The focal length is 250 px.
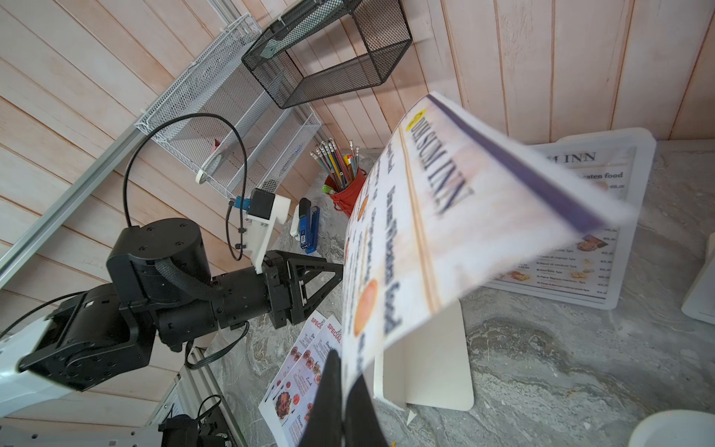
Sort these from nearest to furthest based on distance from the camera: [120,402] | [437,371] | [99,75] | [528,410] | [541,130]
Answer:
[528,410] < [437,371] < [541,130] < [99,75] < [120,402]

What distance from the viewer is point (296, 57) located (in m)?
0.67

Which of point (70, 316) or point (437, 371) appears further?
point (437, 371)

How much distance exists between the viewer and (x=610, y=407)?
27.2 cm

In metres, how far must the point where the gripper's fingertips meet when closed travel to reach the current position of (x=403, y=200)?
0.06

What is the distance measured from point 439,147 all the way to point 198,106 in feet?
1.94

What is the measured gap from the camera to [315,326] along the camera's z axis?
0.55 metres

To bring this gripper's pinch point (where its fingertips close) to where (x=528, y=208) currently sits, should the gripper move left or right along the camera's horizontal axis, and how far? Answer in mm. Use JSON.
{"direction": "right", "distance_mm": 38}

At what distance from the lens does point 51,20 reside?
0.47 m

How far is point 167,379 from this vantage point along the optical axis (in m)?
0.71

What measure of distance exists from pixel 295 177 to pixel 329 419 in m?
0.81

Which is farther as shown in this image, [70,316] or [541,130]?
[541,130]

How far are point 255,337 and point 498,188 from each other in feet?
2.27

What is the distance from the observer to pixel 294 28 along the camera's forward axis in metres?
0.44

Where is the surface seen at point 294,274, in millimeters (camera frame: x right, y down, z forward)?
(-54, 56, 279)

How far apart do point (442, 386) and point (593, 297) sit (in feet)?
0.73

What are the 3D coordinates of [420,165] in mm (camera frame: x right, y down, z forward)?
(28, -18, 90)

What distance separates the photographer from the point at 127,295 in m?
0.22

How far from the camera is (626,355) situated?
11.19 inches

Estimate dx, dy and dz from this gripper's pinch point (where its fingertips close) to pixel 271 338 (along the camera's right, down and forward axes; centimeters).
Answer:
(-17.3, 21.4, 50.6)

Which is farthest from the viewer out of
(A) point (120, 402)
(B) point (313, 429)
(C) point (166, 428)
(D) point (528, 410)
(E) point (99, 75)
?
(A) point (120, 402)

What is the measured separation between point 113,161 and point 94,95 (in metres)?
0.13

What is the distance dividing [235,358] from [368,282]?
0.69 metres

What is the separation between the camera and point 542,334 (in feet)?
1.09

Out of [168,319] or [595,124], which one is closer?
[168,319]

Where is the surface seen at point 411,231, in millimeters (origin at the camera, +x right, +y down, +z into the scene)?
(20, 3, 74)

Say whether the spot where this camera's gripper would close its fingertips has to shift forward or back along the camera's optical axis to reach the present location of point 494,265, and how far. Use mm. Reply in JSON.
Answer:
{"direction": "back", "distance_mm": 46}
